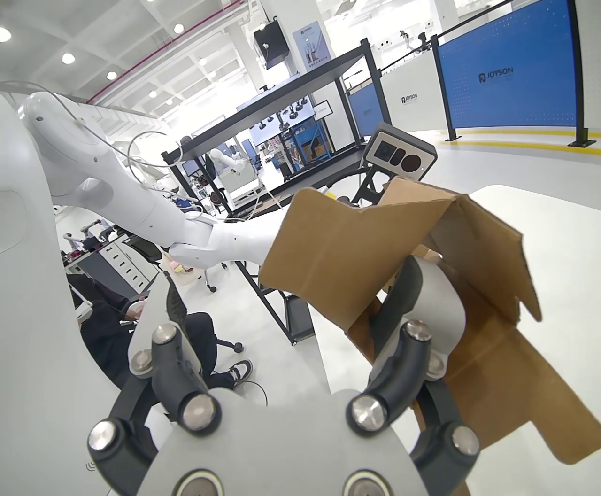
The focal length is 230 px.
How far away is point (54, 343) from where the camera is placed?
0.640 ft

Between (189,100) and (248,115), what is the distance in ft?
16.905

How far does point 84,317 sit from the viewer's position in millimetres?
739

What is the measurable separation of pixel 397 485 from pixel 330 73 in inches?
35.02

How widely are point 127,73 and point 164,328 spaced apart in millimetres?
5842

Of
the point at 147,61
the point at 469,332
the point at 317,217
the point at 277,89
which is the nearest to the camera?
the point at 317,217

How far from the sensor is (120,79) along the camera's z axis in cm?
392.5

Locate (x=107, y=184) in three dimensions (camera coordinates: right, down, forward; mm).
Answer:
(-266, -92, 319)

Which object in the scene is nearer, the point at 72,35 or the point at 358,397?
the point at 358,397

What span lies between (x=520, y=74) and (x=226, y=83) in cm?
473.0

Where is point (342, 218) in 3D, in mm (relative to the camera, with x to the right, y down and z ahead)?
(17, -10, 78)

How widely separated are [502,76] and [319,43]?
80.94 inches

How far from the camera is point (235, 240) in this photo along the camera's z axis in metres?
0.423

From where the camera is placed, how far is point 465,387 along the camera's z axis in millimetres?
104

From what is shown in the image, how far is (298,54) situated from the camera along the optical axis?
106.92 inches

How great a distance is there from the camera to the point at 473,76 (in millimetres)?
1911

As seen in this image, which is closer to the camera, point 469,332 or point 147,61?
point 469,332

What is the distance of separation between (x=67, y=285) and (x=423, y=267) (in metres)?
0.297

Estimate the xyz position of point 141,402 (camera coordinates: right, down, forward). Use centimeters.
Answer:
(-5.1, 5.2, 7.5)

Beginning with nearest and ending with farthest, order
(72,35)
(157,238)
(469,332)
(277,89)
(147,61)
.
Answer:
(469,332), (157,238), (277,89), (72,35), (147,61)

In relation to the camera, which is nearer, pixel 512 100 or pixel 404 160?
pixel 404 160

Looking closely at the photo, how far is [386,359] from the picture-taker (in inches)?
2.89

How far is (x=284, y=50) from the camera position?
276.6 cm
